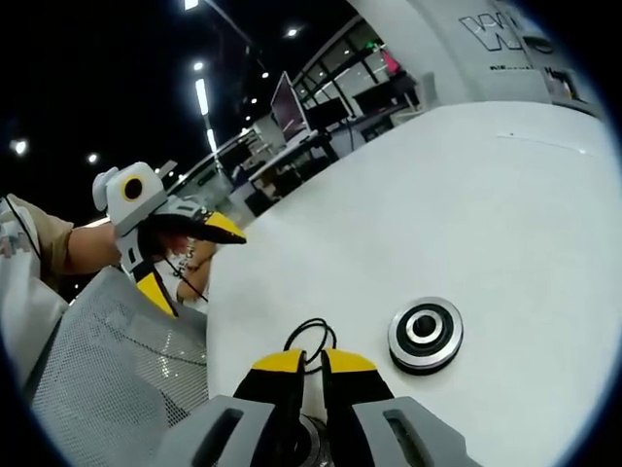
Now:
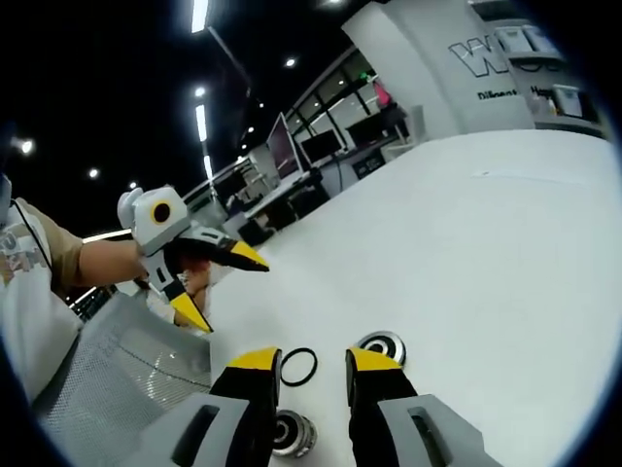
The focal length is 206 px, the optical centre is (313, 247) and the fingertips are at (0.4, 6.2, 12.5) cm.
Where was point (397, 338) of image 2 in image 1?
[451, 306]
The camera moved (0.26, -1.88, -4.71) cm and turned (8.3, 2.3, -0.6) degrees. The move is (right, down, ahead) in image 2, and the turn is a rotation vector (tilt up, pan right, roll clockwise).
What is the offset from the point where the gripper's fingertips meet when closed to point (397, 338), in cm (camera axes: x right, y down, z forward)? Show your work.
In image 1: (451, 306)
Lens distortion: too large to triangulate
Depth ≈ 13.6 cm
Right of the camera ≈ 6.4 cm
Down from the camera ≈ 6.9 cm
Offset = (right, down, depth) - fingertips = (6.4, 6.9, 13.6) - (0.4, 6.2, 12.5) = (6.0, 0.7, 1.1) cm
Between the fingers? no
